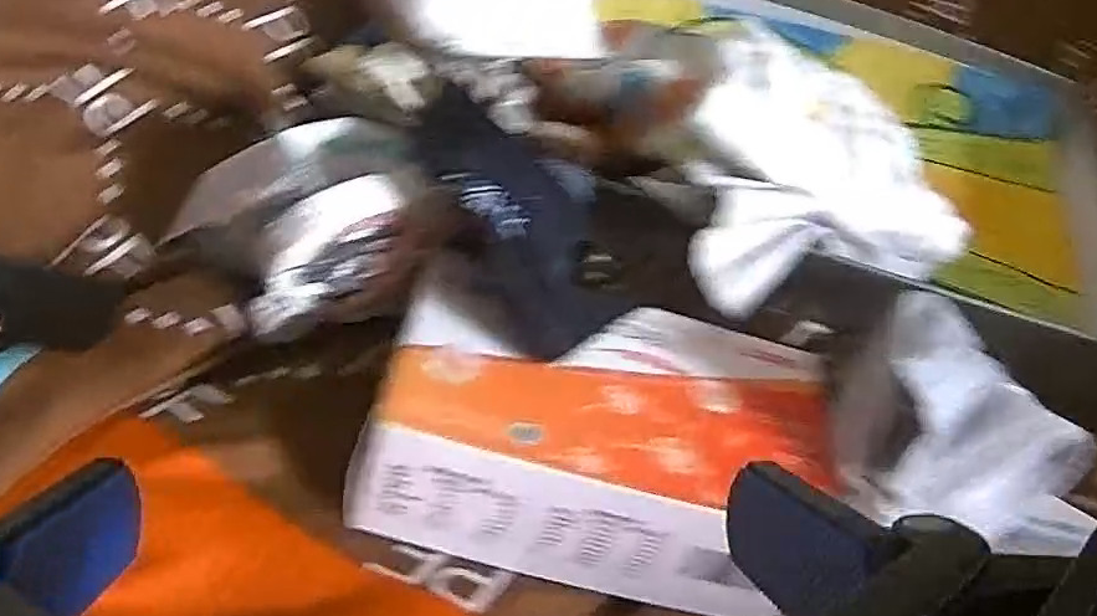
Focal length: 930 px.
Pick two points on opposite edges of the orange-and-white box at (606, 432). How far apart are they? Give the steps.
Real size: about 8.2 cm
Edge pixels: (567, 586), (637, 311)
Size in the image = sqrt((637 - 567)^2 + (586 - 311)^2) = 284 px
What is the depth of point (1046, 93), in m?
0.445
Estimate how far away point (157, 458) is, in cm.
24.4
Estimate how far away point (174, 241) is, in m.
0.299
